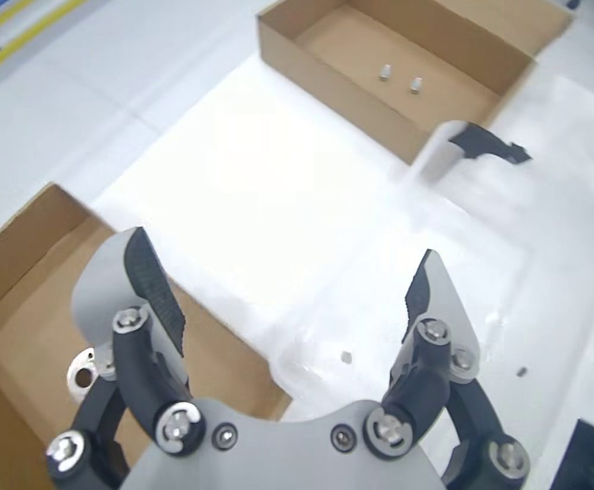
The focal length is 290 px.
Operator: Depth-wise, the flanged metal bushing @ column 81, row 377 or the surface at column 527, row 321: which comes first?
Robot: flanged metal bushing @ column 81, row 377
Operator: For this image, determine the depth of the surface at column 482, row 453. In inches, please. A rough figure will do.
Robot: 3
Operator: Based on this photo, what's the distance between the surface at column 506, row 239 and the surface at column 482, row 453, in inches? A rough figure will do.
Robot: 14
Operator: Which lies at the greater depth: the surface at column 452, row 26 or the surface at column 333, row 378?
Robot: surface at column 452, row 26
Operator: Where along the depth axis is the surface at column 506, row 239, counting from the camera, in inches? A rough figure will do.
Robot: 14
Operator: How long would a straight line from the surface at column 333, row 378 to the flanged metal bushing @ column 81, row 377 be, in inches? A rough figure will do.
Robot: 10
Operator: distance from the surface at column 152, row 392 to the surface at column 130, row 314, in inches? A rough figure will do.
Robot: 1
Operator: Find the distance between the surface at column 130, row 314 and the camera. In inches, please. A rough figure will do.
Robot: 3
